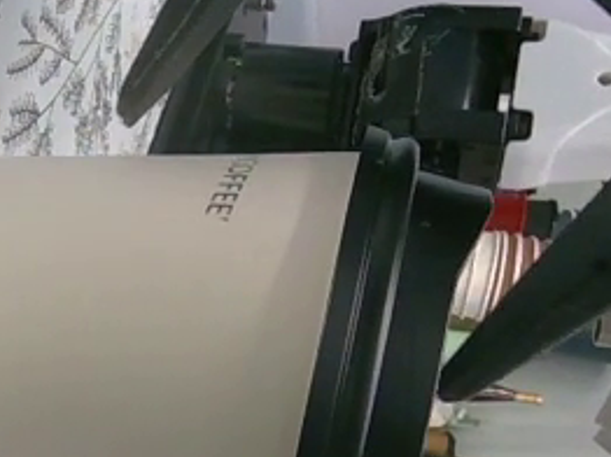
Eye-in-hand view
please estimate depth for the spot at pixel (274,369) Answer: 13.0 centimetres from the camera.
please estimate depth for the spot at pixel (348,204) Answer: 14.0 centimetres from the camera.
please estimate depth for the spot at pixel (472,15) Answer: 44.4 centimetres from the camera.
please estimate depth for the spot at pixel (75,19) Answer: 30.0 centimetres from the camera.
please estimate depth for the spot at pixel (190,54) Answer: 18.0 centimetres from the camera.
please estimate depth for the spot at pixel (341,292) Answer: 13.2 centimetres from the camera.
